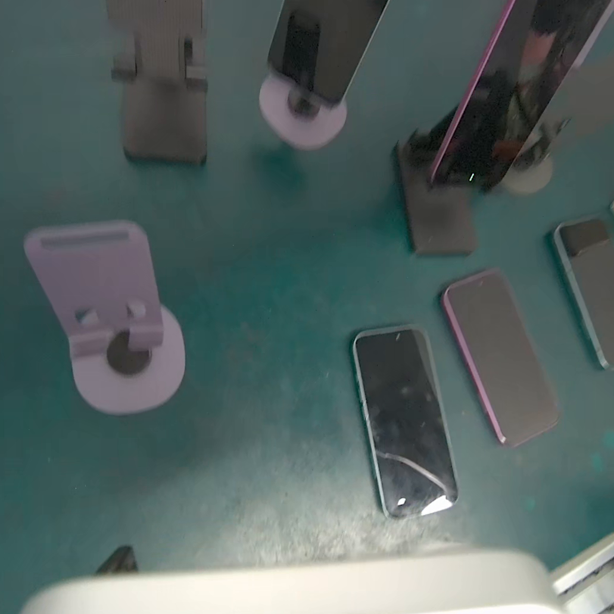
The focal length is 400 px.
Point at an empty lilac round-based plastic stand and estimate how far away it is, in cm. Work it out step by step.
Position in the image: (101, 309)
Edges: (63, 330), (158, 294)
Size in the image = √((158 − 63)² + (330 − 294)²) = 102 px
Physical size ≈ 6.4 cm
Depth = focal length × physical size / size in the image = 400 × 6.4 / 102 = 25.1 cm
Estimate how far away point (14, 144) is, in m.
0.328
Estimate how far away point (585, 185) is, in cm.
45.0
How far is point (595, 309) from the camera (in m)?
0.408
